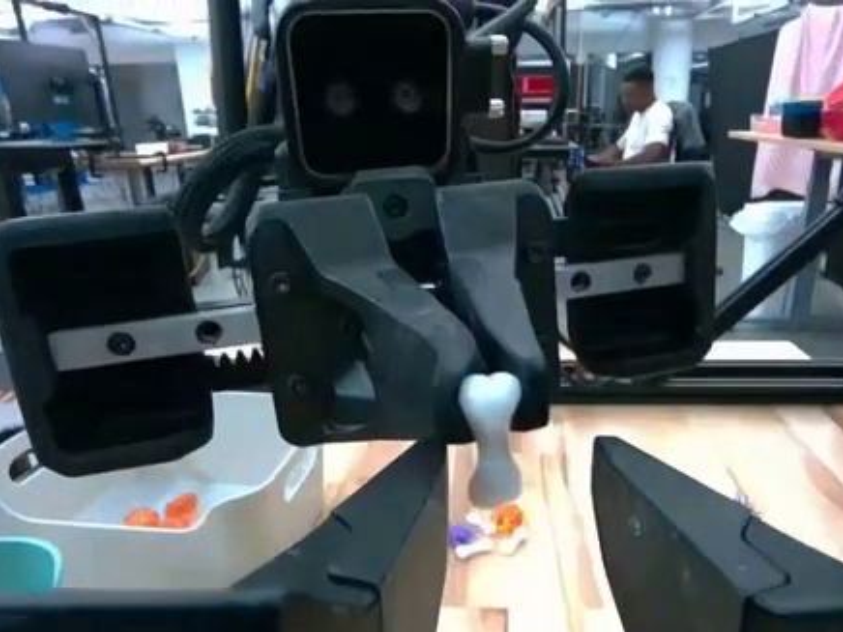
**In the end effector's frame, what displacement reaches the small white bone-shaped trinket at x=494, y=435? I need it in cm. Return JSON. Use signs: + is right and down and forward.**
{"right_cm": -0.6, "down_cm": -1.1, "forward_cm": -1.1}

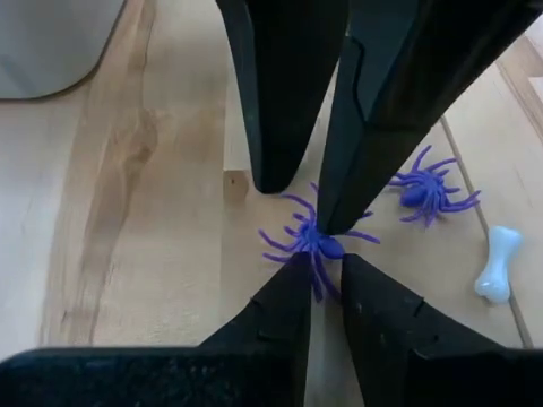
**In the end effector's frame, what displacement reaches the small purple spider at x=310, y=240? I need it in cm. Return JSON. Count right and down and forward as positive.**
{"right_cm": -0.5, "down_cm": -0.6, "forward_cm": 0.8}

